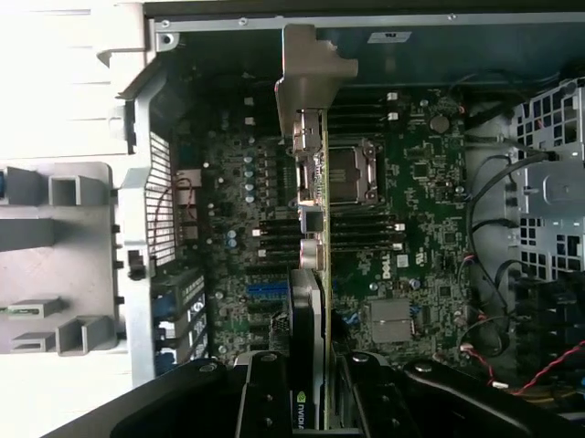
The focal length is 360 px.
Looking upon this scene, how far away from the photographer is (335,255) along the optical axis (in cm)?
38.5

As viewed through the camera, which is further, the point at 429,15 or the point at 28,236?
the point at 28,236

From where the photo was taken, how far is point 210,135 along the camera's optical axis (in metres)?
0.378

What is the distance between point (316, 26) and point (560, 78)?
0.289 meters

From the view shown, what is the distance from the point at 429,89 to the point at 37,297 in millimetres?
482

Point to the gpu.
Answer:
[316, 238]

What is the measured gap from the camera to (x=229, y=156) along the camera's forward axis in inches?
14.93

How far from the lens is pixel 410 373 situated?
0.319 ft

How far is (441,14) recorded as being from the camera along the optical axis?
0.235 m

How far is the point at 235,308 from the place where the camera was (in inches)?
15.11

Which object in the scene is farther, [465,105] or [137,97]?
[465,105]

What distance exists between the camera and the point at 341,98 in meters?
0.380

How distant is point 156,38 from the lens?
23.0 cm

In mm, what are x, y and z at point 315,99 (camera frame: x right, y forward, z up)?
(9, 135, 46)

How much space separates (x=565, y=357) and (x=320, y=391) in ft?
0.989

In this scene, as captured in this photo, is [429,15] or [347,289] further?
[347,289]

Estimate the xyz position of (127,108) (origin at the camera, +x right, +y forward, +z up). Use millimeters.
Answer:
(-112, 244, 79)

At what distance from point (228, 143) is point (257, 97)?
0.056 m
